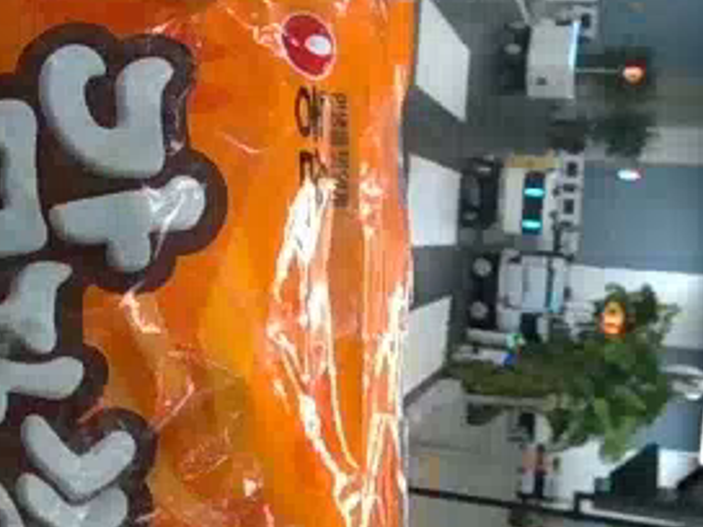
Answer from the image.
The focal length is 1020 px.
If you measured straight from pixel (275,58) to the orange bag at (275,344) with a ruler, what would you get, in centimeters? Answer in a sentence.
In the real scene, pixel (275,58) and the orange bag at (275,344) are separated by 5.7 centimetres, point to point.
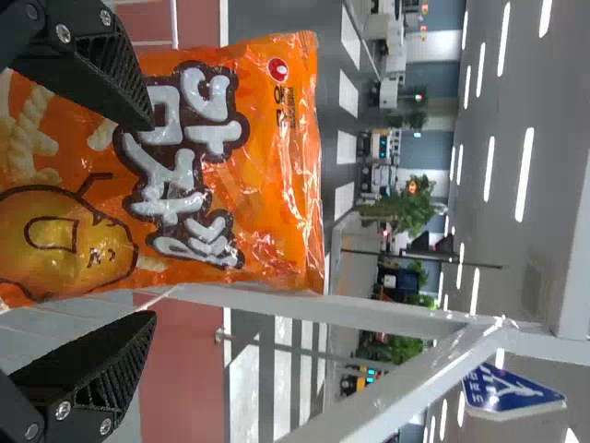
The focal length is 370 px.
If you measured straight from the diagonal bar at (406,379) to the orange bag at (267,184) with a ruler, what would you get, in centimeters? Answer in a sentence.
In the real scene, the diagonal bar at (406,379) and the orange bag at (267,184) are separated by 12.4 centimetres, point to point.
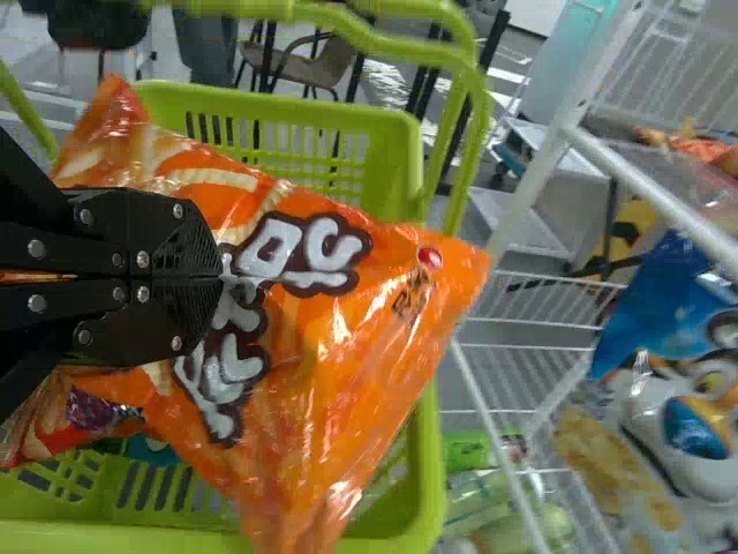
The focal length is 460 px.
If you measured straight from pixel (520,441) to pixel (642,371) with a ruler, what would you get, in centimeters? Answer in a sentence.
In the real scene, pixel (520,441) and pixel (642,371) are separated by 35.9 centimetres, point to point.
